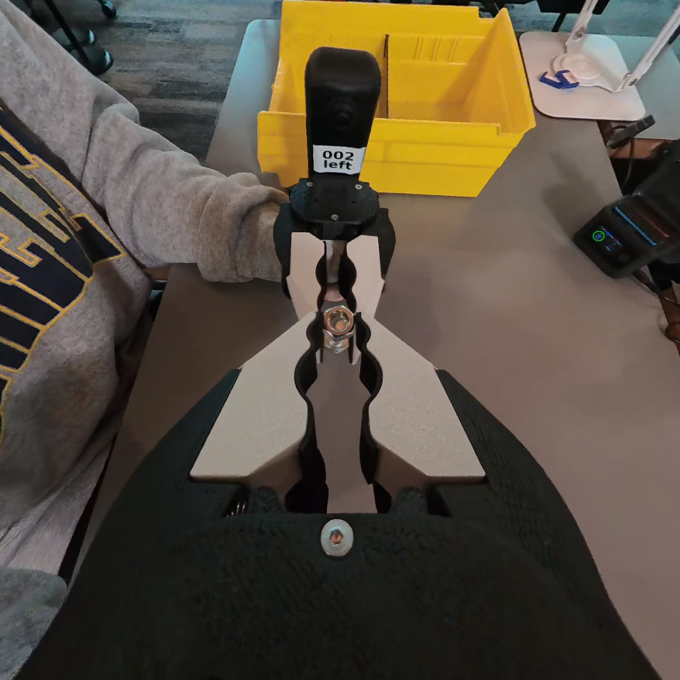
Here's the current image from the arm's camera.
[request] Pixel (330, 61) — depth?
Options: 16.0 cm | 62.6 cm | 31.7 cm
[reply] 16.0 cm
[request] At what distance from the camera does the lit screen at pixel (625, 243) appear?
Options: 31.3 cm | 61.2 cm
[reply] 31.3 cm
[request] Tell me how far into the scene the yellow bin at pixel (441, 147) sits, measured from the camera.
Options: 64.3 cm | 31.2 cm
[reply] 31.2 cm
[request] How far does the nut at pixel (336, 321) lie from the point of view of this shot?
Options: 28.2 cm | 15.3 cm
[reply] 15.3 cm
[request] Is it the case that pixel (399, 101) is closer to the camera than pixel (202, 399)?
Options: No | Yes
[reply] No
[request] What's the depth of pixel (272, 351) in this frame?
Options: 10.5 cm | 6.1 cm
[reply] 10.5 cm
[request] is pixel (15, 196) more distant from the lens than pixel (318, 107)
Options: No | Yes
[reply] Yes
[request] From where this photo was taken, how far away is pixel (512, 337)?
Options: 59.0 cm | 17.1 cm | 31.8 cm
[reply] 31.8 cm
